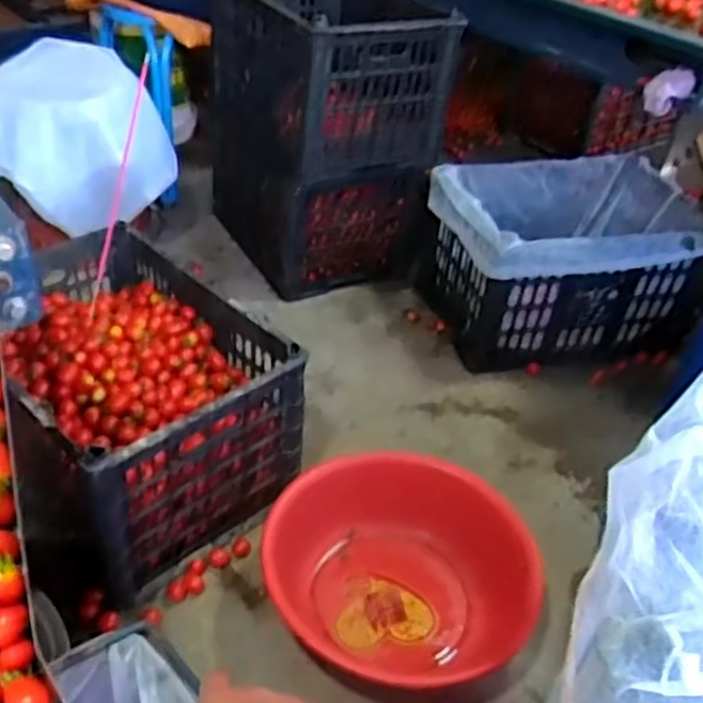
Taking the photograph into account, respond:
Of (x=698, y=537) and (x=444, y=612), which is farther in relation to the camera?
(x=444, y=612)

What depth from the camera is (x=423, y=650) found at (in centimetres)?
97.6

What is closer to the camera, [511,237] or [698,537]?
[698,537]

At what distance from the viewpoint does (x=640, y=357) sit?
1.63 m

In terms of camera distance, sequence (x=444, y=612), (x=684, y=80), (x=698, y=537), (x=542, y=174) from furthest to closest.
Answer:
(x=542, y=174) > (x=684, y=80) > (x=444, y=612) > (x=698, y=537)

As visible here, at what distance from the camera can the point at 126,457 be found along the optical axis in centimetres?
85.5

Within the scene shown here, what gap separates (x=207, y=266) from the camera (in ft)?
5.61

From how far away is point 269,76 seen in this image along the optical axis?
5.196 feet

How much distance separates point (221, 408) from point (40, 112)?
2.758 ft

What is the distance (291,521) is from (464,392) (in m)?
0.60

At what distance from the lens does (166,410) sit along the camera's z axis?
104.7cm

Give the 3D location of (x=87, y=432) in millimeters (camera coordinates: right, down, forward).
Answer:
(-367, 112, 1009)

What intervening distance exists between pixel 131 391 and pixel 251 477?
21.1 centimetres

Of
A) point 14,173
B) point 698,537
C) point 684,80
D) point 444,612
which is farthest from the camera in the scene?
point 14,173

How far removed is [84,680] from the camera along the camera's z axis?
636 millimetres

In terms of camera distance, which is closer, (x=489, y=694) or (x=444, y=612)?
(x=489, y=694)

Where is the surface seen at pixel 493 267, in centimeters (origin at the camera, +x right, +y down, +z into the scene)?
(25.4, -15.0, 138.2)

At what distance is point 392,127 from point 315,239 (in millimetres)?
266

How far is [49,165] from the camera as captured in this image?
4.764 ft

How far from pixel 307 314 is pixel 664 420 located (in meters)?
1.11

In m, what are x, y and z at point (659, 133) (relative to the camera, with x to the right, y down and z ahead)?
(0.898, -0.637, 2.290)

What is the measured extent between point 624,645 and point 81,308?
0.97 m

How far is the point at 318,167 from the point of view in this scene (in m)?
1.43
